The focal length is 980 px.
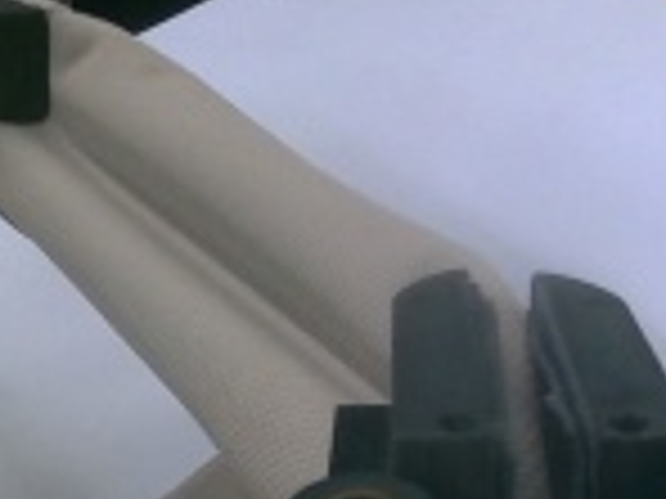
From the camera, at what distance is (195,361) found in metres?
0.145

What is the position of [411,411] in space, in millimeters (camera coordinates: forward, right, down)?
(80, 7, 13)

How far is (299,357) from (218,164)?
43 mm

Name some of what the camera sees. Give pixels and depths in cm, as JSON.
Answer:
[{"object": "cloth", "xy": [222, 276], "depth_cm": 15.7}]

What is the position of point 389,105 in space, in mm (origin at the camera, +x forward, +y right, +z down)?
(429, 25, -62)

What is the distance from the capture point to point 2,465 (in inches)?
12.82

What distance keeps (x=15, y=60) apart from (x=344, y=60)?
0.304 m

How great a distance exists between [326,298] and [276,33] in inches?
15.37

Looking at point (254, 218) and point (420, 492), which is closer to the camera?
point (420, 492)

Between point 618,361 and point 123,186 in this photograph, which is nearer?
point 618,361

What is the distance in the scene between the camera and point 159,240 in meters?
0.167

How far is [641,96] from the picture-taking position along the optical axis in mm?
385

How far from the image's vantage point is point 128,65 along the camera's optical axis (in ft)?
0.595

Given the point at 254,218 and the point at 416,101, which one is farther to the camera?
the point at 416,101

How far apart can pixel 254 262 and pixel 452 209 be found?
219 millimetres

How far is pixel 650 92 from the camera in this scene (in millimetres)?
385

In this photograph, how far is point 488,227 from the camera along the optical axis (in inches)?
13.68

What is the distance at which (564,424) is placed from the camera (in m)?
0.083
